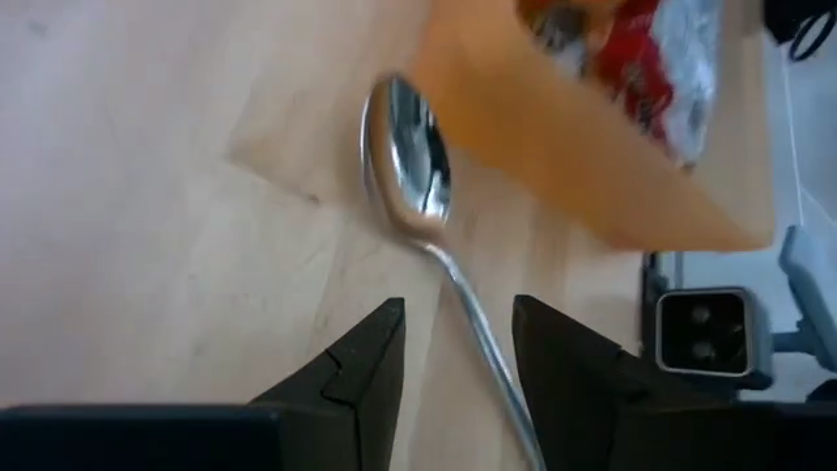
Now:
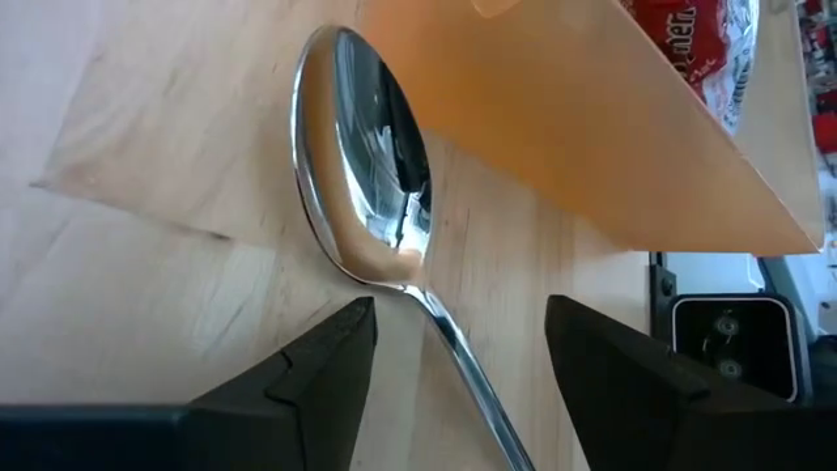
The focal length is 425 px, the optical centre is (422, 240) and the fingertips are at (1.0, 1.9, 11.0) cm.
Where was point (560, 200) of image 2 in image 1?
[557, 201]
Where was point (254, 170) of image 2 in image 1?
[336, 160]
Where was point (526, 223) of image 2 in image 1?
[526, 219]
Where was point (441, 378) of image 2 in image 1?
[455, 322]
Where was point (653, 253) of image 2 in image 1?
[646, 256]
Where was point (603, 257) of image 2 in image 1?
[596, 255]
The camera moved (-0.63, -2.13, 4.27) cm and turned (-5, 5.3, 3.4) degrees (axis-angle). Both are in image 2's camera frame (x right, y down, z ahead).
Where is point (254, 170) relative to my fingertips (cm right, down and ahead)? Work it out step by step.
Same point in image 1: (336, 160)
Lens distortion: small
Corrected for the turn = (336, 160) rotated by (5, -5.3, -3.4) degrees = (286, 125)
Disparity in y = 125 - 170 = -45 px
Pixels from centre = 125 - 240 = -115 px
Depth = (focal length · move down - pixels from centre · move ahead) / disparity = (425 · (-2.13) - (-115) · 4.27) / (-45) = (-905.25 - (-491.05)) / (-45) = -414.2 / (-45) = 9.2 cm
Right of the camera = (x - centre x) · depth / focal length = (254 - 422) · 9.2 / 425 = -3.6 cm
Down from the camera = (y - centre y) · depth / focal length = (170 - 240) · 9.2 / 425 = -1.5 cm
Offset = (right, down, depth) - fingertips = (-3.6, -1.5, 9.2) - (1.0, 1.9, 11.0) = (-4.6, -3.4, -1.8) cm
If I closed now, would that point be between the fingertips? no
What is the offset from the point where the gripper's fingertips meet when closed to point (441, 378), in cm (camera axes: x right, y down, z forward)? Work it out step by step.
Same point in image 1: (455, 322)
Lens distortion: small
Corrected for the turn = (455, 322) rotated by (5, -5.3, -3.4) degrees = (419, 283)
Disparity in y = 283 - 378 = -95 px
Pixels from centre = 283 - 240 = 43 px
Depth = (focal length · move down - pixels from centre · move ahead) / disparity = (425 · (-2.13) - 43 · 4.27) / (-95) = (-905.25 - 183.61) / (-95) = -1088.86 / (-95) = 11.5 cm
Right of the camera = (x - centre x) · depth / focal length = (441 - 422) · 11.5 / 425 = 0.5 cm
Down from the camera = (y - centre y) · depth / focal length = (378 - 240) · 11.5 / 425 = 3.7 cm
Offset = (right, down, depth) - fingertips = (0.5, 3.7, 11.5) - (1.0, 1.9, 11.0) = (-0.5, 1.8, 0.5) cm
If I closed now, would that point be between the fingertips? no
